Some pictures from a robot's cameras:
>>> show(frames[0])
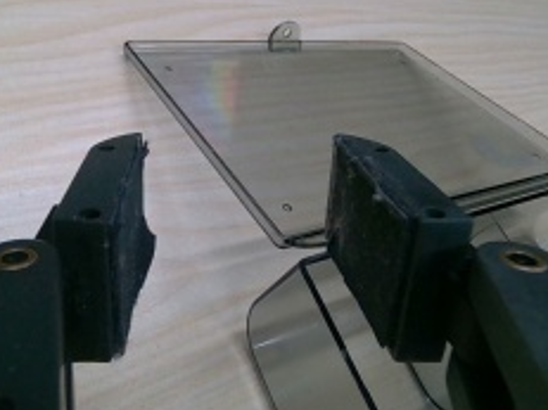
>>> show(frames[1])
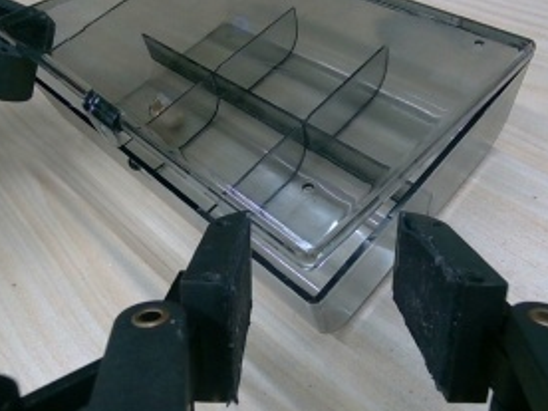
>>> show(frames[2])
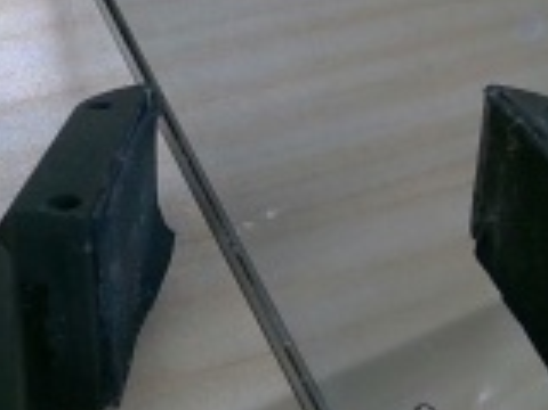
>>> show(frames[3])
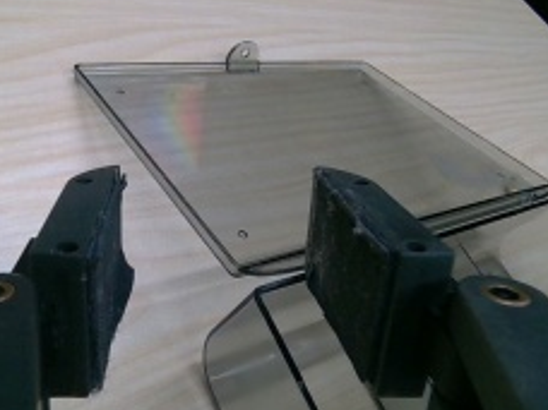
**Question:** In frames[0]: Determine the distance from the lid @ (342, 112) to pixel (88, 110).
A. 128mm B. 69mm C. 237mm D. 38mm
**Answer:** A

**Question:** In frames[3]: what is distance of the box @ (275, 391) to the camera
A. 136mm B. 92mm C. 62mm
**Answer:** A

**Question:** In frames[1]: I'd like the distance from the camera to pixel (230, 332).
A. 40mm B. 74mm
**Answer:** B

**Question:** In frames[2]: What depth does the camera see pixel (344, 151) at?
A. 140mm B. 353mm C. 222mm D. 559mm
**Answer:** A

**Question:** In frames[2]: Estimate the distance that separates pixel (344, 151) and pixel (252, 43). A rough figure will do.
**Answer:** 27mm.

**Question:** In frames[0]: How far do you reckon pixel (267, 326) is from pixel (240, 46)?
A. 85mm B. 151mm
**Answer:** B

